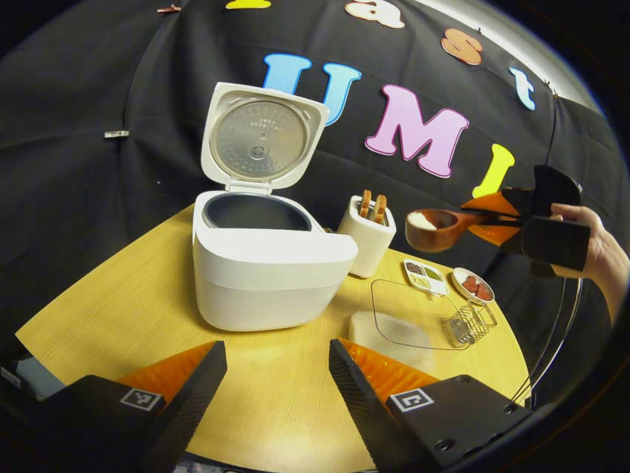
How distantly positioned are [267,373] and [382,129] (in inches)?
31.74

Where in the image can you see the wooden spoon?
(437, 227)

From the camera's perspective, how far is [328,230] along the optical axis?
77.2 cm

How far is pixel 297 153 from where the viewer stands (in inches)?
19.22

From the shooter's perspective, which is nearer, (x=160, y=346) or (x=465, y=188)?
(x=160, y=346)

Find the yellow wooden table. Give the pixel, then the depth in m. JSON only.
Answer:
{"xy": [111, 320], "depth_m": 0.250}

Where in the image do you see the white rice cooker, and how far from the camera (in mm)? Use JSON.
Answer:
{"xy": [265, 269], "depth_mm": 254}

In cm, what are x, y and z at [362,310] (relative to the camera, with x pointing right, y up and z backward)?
(10.9, -18.1, -49.0)

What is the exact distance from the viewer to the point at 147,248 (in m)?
0.442

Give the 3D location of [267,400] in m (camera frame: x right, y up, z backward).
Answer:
(-0.052, -0.254, -0.247)

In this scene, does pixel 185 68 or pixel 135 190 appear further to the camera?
pixel 135 190

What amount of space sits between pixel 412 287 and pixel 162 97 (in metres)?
1.092

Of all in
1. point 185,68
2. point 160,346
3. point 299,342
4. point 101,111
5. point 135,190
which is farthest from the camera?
point 135,190

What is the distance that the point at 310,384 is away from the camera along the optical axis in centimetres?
29.1

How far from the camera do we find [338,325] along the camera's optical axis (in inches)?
16.87

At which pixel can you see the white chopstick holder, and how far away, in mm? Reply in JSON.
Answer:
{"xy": [368, 236], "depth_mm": 537}

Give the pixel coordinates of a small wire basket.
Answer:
[469, 324]

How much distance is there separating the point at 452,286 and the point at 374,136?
24.72 inches

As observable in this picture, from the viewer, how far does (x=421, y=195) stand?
792 millimetres

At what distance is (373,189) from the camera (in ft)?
2.594

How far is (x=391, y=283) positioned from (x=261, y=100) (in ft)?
1.933

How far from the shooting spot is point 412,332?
0.421 meters
